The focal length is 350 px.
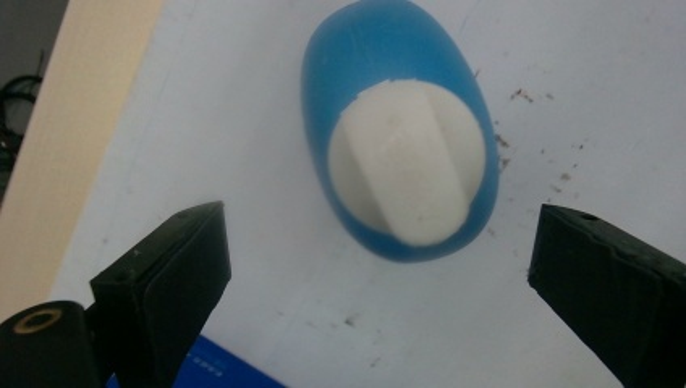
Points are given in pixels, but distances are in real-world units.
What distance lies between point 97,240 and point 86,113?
110 mm

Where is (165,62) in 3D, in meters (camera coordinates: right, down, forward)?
(-0.138, -0.103, 0.271)

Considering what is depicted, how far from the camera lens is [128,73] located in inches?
11.37

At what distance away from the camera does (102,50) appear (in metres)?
0.288

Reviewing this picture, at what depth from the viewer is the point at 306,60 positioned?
0.824ft

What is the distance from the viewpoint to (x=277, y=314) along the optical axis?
294 mm

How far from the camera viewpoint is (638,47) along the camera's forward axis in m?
0.226

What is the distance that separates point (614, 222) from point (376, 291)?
0.583ft

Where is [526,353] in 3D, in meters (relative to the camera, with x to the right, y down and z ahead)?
(0.142, 0.123, 0.270)

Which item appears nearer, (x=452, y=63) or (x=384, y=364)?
(x=452, y=63)

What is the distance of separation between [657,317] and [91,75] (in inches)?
14.78

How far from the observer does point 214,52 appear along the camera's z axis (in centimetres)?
26.5

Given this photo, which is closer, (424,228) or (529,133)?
(424,228)

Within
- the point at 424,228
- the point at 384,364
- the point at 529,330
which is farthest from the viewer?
the point at 384,364

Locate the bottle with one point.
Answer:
[389, 73]

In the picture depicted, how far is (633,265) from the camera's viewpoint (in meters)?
0.065

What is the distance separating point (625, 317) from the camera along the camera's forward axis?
0.067 meters

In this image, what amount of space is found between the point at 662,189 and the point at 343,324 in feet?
0.815
